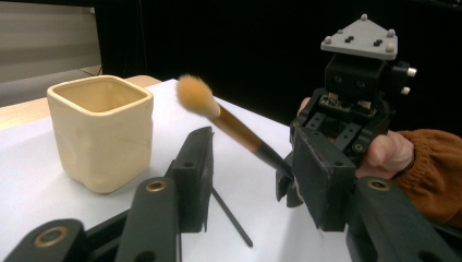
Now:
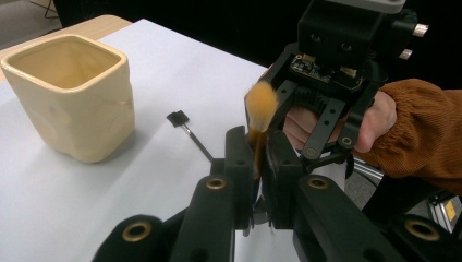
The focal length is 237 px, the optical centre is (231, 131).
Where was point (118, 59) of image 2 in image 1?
[144, 96]
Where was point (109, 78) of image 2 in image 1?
[134, 109]
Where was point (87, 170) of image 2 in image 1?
[95, 200]
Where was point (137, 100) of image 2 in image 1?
[156, 143]
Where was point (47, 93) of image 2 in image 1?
[77, 115]
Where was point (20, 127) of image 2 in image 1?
[45, 155]
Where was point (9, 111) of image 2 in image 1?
[40, 141]
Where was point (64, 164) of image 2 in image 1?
[75, 192]
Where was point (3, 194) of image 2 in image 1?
[10, 214]
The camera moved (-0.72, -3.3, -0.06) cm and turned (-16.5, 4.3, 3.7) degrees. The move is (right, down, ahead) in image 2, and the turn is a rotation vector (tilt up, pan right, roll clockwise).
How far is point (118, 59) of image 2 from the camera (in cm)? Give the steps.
Same point in image 1: (144, 96)
Lens distortion: small
Corrected for the turn = (144, 96) rotated by (16.5, -4.3, -3.7) degrees = (110, 26)
Parallax in y = 26 - 59 = -33 px
Pixels from centre = 26 - 131 = -105 px
Depth = (focal length * move down - pixels from centre * move ahead) / parallax = (237 * (-3.3) - (-105) * (-0.06)) / (-33) = (-782.1 - 6.3) / (-33) = -788.4 / (-33) = 23.9 cm
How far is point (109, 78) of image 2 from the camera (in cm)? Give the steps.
Same point in image 1: (134, 109)
Lens distortion: small
Corrected for the turn = (134, 109) rotated by (16.5, -4.3, -3.7) degrees = (101, 42)
Parallax in y = 42 - 78 = -36 px
Pixels from centre = 42 - 131 = -89 px
Depth = (focal length * move down - pixels from centre * move ahead) / parallax = (237 * (-3.3) - (-89) * (-0.06)) / (-36) = (-782.1 - 5.34) / (-36) = -787.44 / (-36) = 21.9 cm
